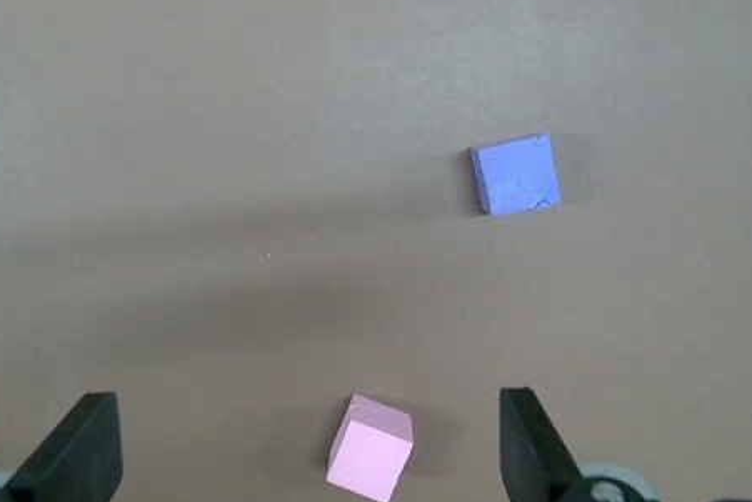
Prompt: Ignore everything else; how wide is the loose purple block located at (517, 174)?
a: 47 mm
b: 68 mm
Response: b

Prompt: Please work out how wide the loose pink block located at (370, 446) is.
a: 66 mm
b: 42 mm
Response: a

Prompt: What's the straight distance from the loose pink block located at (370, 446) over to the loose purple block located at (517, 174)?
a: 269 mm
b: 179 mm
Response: a

